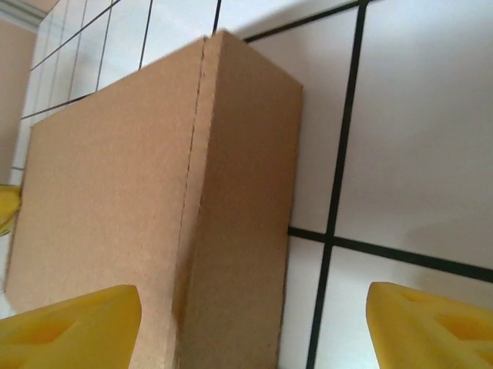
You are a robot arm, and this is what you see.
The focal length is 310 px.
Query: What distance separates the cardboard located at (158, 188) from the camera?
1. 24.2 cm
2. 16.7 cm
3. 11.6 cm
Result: 3
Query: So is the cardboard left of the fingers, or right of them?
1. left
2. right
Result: 1
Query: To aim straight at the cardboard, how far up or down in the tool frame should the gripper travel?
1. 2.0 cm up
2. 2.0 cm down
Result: 1
